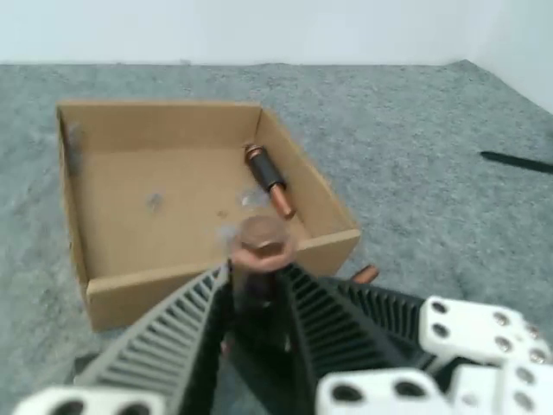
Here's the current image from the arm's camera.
Could you estimate how far the black sleeve @ (255, 325) is from the camera in m? Just the number.
Answer:
0.129
For this image, determine the depth of the surface at (548, 22). Answer in m. Just the number.
Answer:
0.633
How far into the scene is the surface at (320, 307), counting from the camera in m? Just the number.
Answer:
0.098
What's the distance from my viewpoint to the surface at (0, 156) in m? Just the number.
Answer:
0.300
does the surface at (390, 364) sit further than 0.12 m away from the lens
Answer:
No.
Can you tell how far the surface at (448, 239) is from the camera in m? Just the number.
Answer:
0.343
Judging from the image, how far is the surface at (548, 22) from the surface at (256, 268) in m? Just the number.
Answer:
0.761
